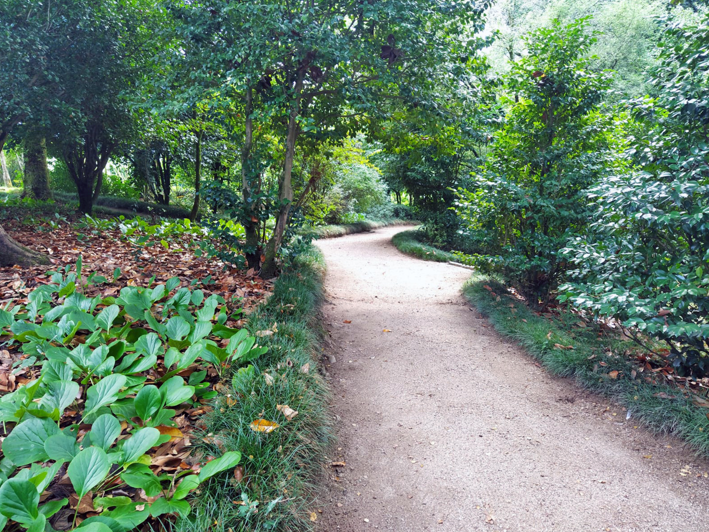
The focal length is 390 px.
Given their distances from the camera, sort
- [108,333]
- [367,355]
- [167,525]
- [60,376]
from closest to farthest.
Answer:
[167,525] < [60,376] < [108,333] < [367,355]

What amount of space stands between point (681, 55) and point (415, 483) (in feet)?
13.4

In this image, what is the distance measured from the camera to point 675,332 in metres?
2.62

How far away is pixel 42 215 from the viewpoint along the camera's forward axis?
8.09 metres

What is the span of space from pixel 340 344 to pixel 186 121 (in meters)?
8.64

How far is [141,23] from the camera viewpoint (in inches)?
291

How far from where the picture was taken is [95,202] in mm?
13290

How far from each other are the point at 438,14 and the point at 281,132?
8.72ft

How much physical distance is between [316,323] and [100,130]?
25.9ft

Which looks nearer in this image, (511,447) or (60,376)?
(60,376)

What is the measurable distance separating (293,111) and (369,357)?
10.5 feet

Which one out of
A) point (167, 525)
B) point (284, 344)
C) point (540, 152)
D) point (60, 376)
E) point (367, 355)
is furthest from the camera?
point (540, 152)

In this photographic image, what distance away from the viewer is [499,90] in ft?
19.3

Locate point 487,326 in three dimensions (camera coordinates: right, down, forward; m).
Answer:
(1.80, 0.82, 5.26)

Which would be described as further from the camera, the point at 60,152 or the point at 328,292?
the point at 60,152

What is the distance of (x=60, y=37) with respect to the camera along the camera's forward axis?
20.6ft

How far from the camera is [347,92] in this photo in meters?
4.13

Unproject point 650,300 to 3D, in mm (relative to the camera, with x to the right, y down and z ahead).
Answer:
(2232, 263, 2931)

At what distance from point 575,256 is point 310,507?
349 cm

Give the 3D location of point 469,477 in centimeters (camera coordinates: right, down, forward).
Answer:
(75, 138, 254)

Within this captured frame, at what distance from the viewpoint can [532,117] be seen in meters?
5.43

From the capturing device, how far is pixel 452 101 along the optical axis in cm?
513

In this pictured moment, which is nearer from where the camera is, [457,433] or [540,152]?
[457,433]
